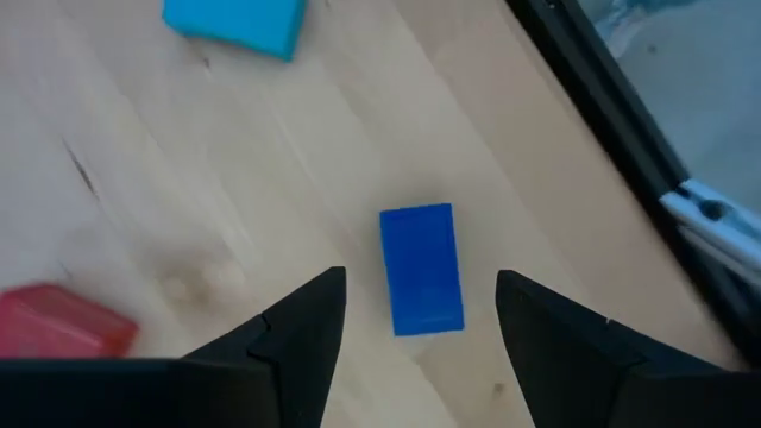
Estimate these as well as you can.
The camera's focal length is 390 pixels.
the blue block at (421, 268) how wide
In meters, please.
The blue block at (421, 268): about 0.035 m.
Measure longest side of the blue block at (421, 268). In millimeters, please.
I'd guess 63 mm.
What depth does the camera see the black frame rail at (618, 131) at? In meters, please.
Its depth is about 0.193 m.
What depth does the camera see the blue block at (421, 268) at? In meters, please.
It's roughly 0.185 m from the lens.
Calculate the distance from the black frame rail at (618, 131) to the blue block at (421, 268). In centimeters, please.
I'd say 12.2 cm.
